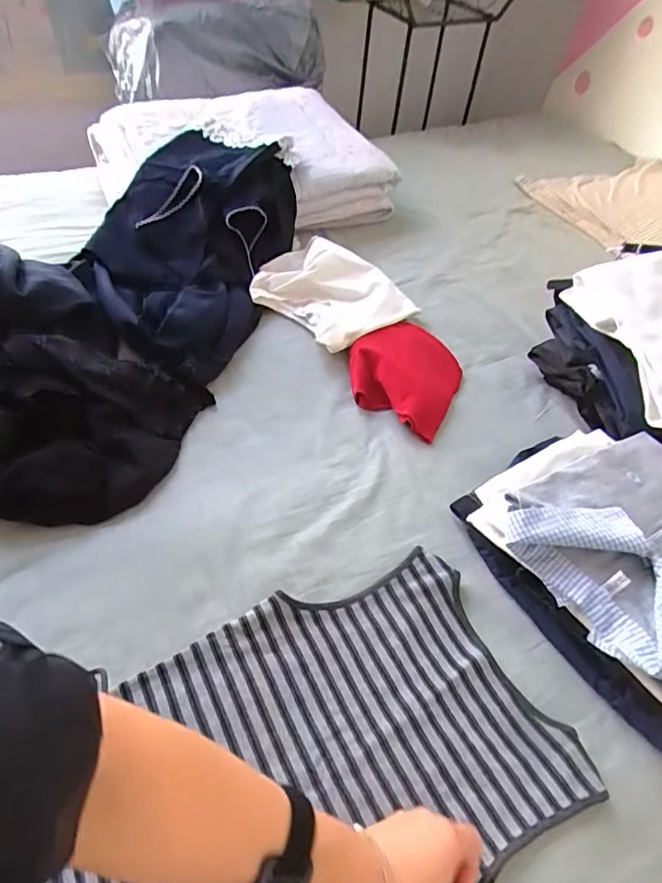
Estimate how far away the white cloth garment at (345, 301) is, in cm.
90.3
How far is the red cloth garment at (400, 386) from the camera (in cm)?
79.1
